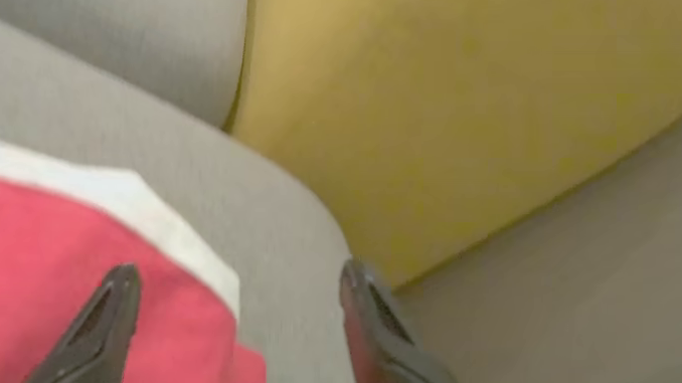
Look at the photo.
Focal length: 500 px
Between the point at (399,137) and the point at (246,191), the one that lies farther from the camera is the point at (399,137).
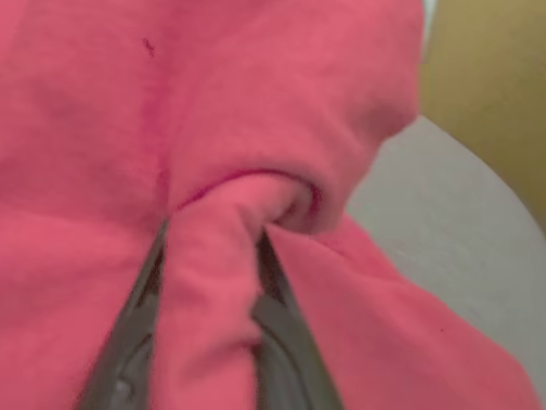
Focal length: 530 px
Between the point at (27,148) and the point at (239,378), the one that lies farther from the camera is the point at (27,148).
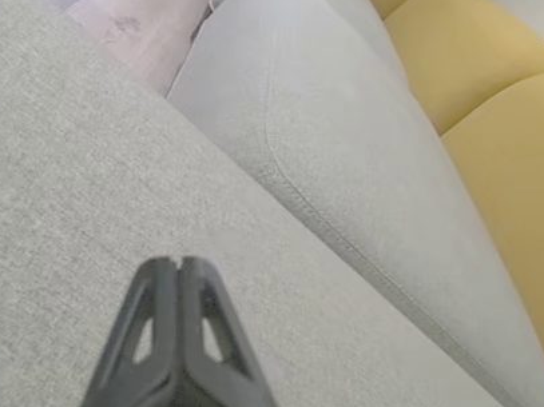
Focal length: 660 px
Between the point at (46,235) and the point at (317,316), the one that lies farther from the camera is the point at (317,316).
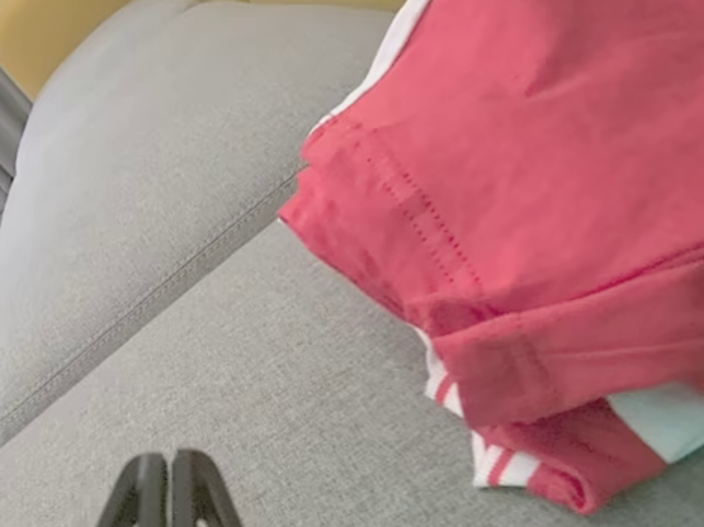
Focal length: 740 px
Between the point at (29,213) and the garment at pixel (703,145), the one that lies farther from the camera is the point at (29,213).
